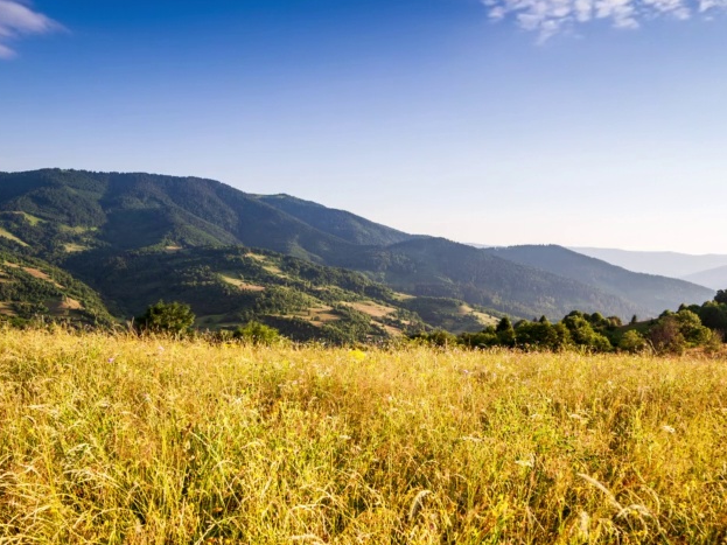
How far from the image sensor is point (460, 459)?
12.6 ft

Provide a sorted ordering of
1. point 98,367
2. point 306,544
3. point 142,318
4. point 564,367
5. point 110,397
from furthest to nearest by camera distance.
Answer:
point 142,318
point 564,367
point 98,367
point 110,397
point 306,544

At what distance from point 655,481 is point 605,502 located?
670 mm

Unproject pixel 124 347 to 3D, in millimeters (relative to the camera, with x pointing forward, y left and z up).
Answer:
(6882, 3436, -1028)

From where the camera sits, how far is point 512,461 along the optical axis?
3724 mm

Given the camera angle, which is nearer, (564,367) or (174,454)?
(174,454)

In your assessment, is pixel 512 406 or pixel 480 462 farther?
pixel 512 406

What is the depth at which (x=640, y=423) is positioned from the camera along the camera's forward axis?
15.6 feet

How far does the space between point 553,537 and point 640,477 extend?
964mm

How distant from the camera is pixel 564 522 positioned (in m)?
3.23

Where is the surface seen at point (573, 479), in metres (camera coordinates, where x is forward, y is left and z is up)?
(3.61, -1.41, -1.38)

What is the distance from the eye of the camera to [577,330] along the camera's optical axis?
37180 millimetres

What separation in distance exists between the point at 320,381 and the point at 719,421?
3.95 metres

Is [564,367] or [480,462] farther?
[564,367]

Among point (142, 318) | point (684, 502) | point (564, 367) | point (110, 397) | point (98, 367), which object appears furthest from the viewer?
point (142, 318)

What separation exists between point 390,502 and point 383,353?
5624mm

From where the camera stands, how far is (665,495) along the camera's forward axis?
3554mm

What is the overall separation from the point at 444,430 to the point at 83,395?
3.12 meters

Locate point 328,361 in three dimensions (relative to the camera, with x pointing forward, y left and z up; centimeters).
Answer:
(713, 55, -122)

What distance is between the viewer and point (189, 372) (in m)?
5.36

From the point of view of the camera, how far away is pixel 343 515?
10.2 feet

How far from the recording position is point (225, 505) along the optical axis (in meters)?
3.13

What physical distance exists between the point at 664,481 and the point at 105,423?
157 inches
